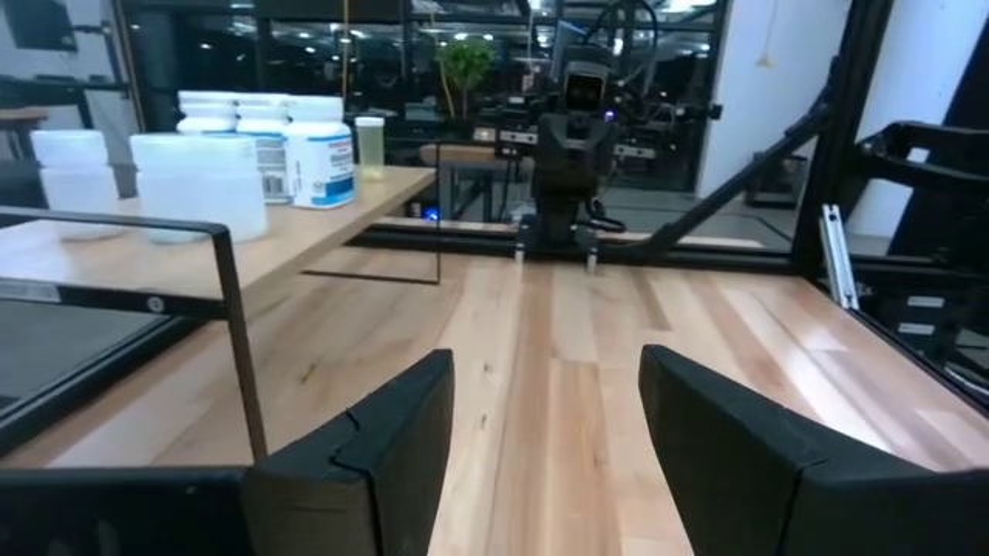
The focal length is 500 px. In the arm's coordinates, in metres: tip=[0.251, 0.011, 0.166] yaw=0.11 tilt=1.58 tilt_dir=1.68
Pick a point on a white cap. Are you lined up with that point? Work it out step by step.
White cap: at (67, 147)
Where the gripper would land if lowered vertically: below the picture
Offset right in the picture ≈ -0.255 m
Offset up in the picture ≈ 0.191 m
Picture right, in the arm's axes = (cos(yaw), sin(yaw)) = (cos(0.11), sin(0.11)) = (0.994, 0.110)
Picture up, in the arm's axes = (-sin(yaw), cos(yaw)) = (-0.110, 0.994)
Move = offset right · picture right + offset up · picture up = -0.255 · (0.994, 0.110) + 0.191 · (-0.110, 0.994) = (-0.274, 0.162) m
New position = tip + move = (0.251, 0.011) + (-0.274, 0.162) = (-0.023, 0.173) m
Length of the move = √((-0.274)² + 0.162²) = 0.318 m
Lined up (within 0.02 m)? 0.318 ≥ 0.02, so no
